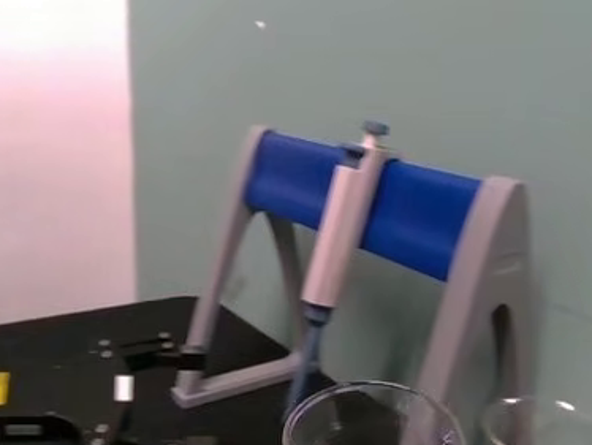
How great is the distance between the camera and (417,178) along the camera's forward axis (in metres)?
0.430

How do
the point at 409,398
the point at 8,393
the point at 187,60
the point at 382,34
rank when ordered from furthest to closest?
the point at 187,60
the point at 382,34
the point at 8,393
the point at 409,398

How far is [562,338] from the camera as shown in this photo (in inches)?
17.47

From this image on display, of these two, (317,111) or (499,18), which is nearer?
(499,18)

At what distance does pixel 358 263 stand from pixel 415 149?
140 mm

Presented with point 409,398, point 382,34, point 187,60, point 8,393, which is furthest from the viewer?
point 187,60

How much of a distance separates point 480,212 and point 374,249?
9.5 centimetres

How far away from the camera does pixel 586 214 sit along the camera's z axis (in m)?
0.423

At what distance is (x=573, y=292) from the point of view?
43.4cm

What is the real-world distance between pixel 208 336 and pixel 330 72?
0.292 metres

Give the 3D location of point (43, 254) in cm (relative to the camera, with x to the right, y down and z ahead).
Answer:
(-42.1, 5.5, 107.5)

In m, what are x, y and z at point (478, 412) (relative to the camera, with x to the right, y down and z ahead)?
(0.157, 0.163, 0.514)

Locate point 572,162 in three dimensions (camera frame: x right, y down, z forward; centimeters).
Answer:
(19.5, -4.3, 42.9)

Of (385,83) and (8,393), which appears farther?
(385,83)

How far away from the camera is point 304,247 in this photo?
2.220 feet

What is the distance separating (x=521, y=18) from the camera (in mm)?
457

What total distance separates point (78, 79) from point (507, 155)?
0.776m

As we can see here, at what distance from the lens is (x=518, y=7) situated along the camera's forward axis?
0.458 meters

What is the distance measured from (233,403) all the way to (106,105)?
0.629 m

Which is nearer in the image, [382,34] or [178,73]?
[382,34]

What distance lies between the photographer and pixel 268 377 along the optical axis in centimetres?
66.3

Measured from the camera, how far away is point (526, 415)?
42.2 centimetres

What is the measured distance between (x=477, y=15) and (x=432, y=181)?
159 millimetres
